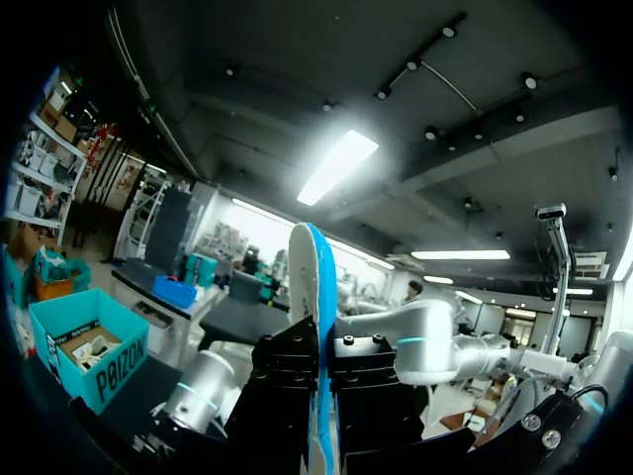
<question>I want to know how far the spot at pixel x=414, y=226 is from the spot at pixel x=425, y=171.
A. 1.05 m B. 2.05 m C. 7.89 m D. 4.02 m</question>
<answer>B</answer>
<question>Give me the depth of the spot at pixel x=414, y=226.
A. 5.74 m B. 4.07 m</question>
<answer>B</answer>
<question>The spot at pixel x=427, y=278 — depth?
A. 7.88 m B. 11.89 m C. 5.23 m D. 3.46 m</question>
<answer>C</answer>
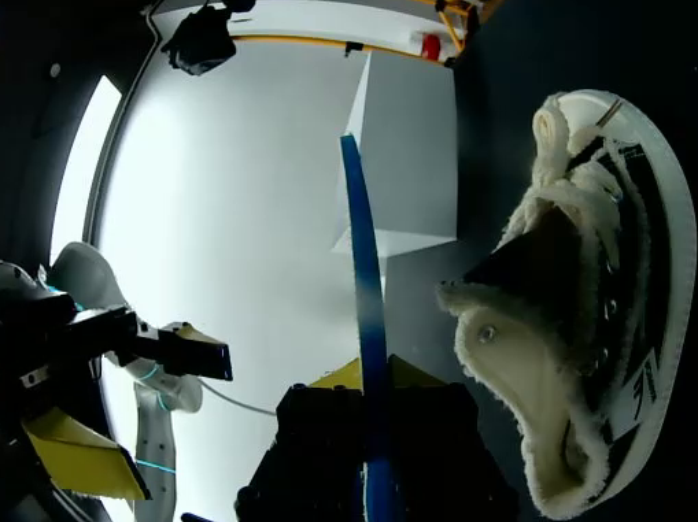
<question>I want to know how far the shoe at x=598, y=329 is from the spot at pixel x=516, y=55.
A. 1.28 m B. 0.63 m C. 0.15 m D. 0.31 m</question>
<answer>D</answer>
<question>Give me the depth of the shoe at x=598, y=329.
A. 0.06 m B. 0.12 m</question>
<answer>A</answer>
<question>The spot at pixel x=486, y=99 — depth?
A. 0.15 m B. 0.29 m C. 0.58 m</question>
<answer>B</answer>
